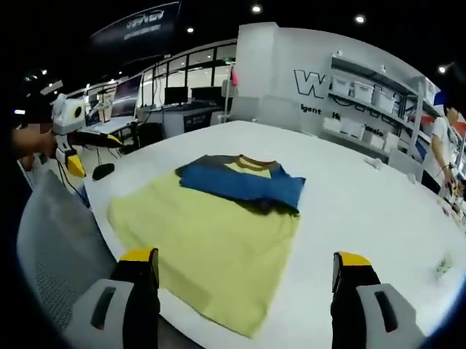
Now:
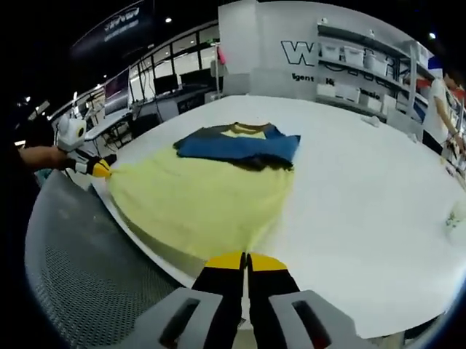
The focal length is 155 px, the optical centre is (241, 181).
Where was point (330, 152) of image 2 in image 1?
[332, 200]
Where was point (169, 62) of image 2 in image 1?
[183, 73]
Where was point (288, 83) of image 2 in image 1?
[296, 114]
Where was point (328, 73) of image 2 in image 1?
[335, 106]
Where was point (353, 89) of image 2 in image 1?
[358, 125]
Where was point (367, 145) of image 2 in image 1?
[368, 192]
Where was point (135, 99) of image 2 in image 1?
[143, 104]
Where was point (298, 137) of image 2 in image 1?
[304, 179]
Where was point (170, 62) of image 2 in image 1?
[184, 73]
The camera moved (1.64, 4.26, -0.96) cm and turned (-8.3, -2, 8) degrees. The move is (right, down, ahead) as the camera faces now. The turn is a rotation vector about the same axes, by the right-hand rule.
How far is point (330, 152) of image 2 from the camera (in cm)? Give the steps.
Same point in image 1: (332, 200)
Lens distortion: too large to triangulate
Depth by eye ≈ 36.2 cm
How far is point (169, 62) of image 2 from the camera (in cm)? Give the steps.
Same point in image 1: (183, 73)
Lens distortion: too large to triangulate
Depth by eye ≈ 320.2 cm
